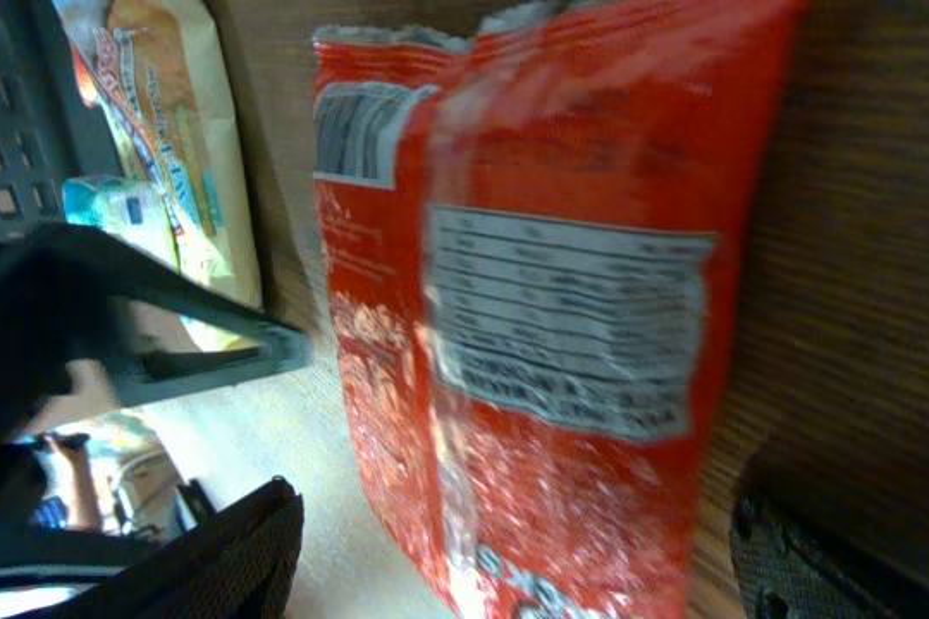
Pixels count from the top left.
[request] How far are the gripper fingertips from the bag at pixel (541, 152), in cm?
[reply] 5.9cm
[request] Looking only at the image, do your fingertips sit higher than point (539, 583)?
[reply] yes
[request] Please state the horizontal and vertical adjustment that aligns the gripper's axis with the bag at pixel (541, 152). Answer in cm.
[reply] right: 0.4cm / up: 5.8cm
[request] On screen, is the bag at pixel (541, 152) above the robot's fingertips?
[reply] yes
